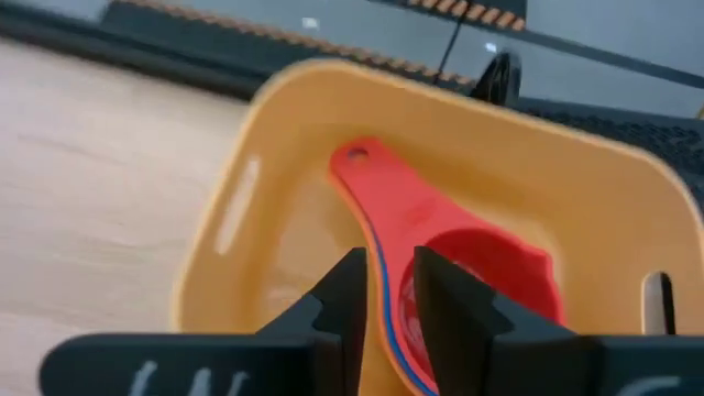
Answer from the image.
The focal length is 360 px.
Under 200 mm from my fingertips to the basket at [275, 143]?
yes

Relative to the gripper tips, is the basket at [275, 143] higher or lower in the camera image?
higher

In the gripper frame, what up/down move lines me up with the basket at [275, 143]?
up 21 mm

